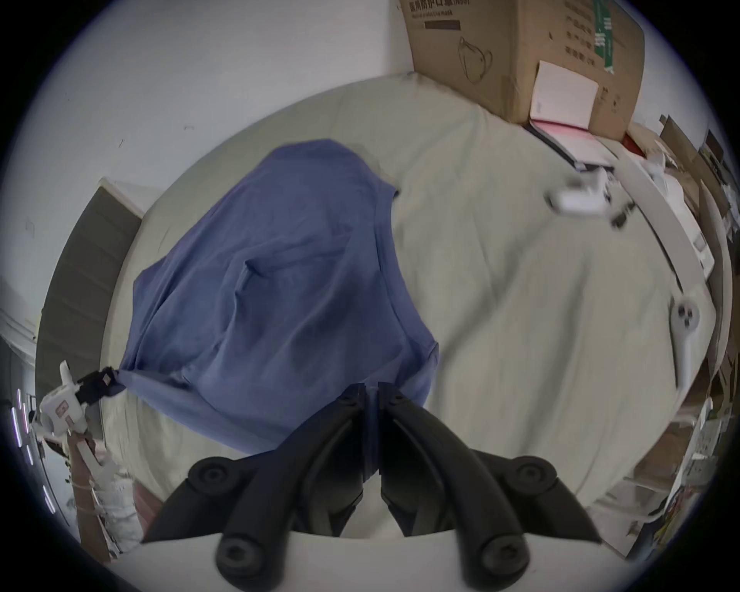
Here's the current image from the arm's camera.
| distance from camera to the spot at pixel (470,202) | 8.8 inches |
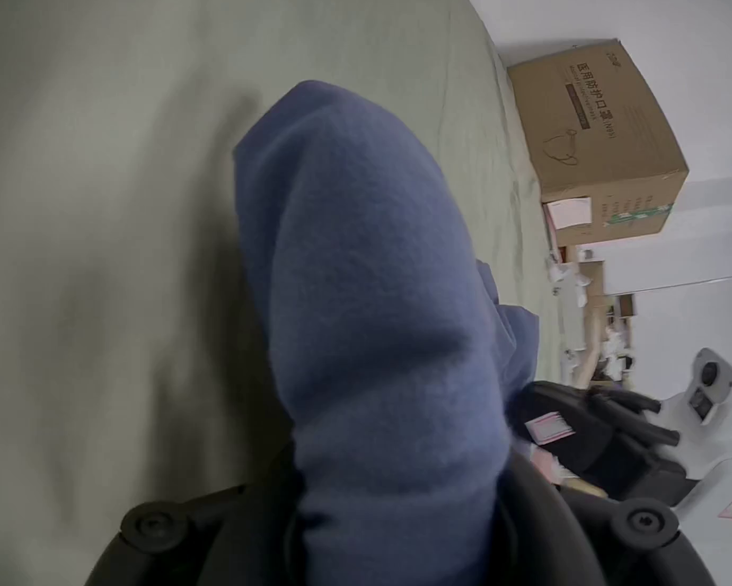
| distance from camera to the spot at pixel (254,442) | 3.2 inches |
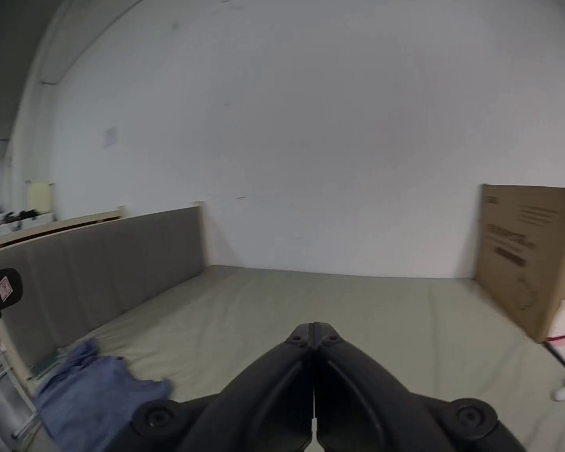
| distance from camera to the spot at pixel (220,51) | 43.9 inches |
